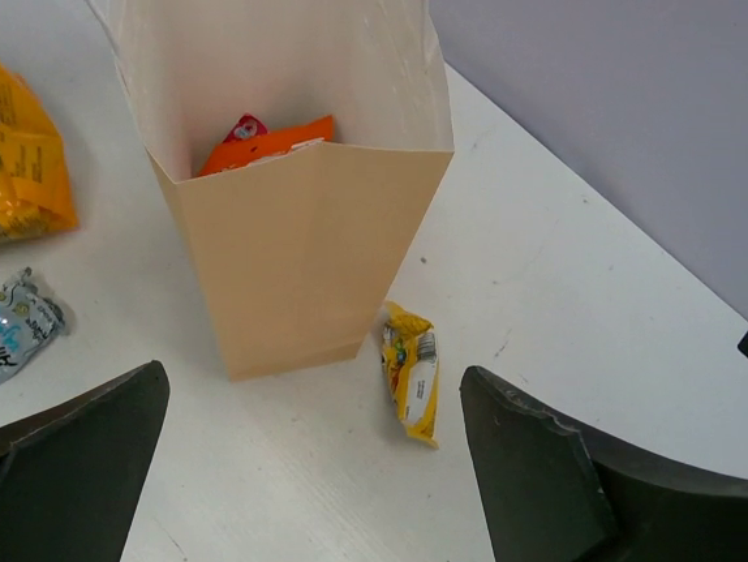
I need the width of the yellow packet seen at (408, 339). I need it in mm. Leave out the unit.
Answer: 43
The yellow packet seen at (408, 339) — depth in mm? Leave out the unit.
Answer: 436
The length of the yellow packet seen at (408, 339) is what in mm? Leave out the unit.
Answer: 100
